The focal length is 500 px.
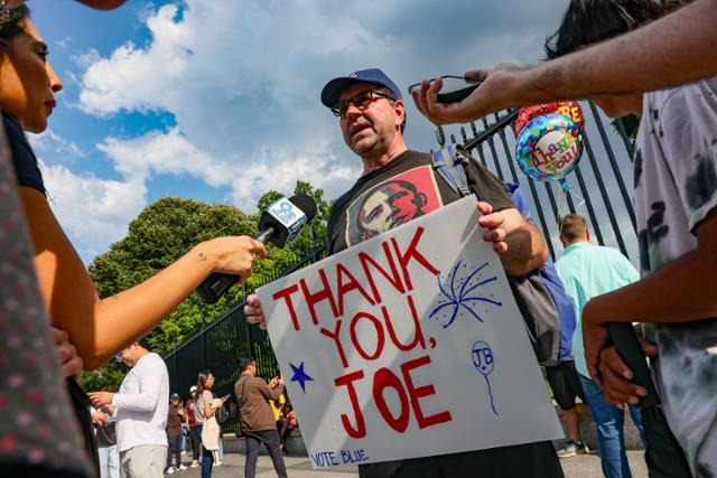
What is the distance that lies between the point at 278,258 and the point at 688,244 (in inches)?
755

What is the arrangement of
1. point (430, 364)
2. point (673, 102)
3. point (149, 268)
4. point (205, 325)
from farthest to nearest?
point (149, 268) → point (205, 325) → point (430, 364) → point (673, 102)

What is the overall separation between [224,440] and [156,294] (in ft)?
40.6

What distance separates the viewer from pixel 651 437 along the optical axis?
50.1 inches

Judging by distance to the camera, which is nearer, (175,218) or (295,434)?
(295,434)

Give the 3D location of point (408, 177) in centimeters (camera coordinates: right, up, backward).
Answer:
(22, 28, -226)

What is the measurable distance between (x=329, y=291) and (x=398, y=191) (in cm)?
53

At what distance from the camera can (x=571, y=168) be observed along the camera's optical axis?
197 inches

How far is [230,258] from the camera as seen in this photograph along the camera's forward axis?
170 centimetres

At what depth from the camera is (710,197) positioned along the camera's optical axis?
40.3 inches

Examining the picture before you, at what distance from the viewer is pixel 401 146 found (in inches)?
102

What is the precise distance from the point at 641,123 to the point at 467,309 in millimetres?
871

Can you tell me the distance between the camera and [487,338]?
1819 mm

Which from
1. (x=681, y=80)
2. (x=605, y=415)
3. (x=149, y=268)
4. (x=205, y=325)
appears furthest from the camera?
(x=149, y=268)

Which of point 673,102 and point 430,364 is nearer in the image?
point 673,102

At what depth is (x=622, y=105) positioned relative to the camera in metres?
1.40

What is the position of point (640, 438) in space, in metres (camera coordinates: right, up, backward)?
(2.53, -1.79, -4.52)

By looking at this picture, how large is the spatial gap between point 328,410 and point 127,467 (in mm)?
3132

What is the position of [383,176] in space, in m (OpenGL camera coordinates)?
(0.12, 0.30, -2.38)

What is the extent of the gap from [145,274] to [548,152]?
1094 inches

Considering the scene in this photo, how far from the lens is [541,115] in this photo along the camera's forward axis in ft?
16.0

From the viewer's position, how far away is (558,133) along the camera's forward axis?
478cm

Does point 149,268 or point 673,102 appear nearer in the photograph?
point 673,102
